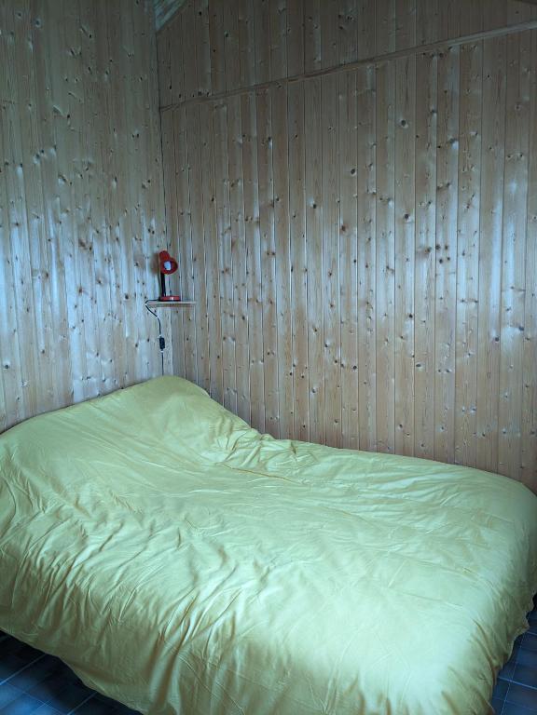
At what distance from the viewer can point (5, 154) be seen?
2.73 metres

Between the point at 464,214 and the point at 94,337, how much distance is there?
1976mm

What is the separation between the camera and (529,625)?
2.20m

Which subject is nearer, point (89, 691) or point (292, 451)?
point (89, 691)

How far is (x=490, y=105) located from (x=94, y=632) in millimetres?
2642

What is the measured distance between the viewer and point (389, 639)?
148 centimetres

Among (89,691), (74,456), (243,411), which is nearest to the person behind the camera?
(89,691)

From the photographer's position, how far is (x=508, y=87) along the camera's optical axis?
2609 millimetres

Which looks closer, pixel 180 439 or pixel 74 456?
pixel 74 456

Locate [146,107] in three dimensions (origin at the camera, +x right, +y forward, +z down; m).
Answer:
(-0.72, 3.50, -1.48)

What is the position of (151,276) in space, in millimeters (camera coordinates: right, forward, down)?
(-700, 3541, -488)

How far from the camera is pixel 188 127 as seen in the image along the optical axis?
11.5ft

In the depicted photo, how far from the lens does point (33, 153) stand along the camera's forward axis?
2850mm

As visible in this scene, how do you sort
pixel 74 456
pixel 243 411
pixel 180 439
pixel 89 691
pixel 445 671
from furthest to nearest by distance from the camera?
pixel 243 411
pixel 180 439
pixel 74 456
pixel 89 691
pixel 445 671

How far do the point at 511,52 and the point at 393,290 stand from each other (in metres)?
1.16

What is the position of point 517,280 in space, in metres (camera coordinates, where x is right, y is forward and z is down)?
(1.13, 2.68, -0.35)

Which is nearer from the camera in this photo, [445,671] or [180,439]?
[445,671]

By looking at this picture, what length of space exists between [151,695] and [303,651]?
53 centimetres

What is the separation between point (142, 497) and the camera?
8.11ft

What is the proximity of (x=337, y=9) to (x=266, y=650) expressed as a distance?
115 inches

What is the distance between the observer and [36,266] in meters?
2.88

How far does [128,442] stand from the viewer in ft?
9.31

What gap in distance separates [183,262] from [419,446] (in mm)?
1759
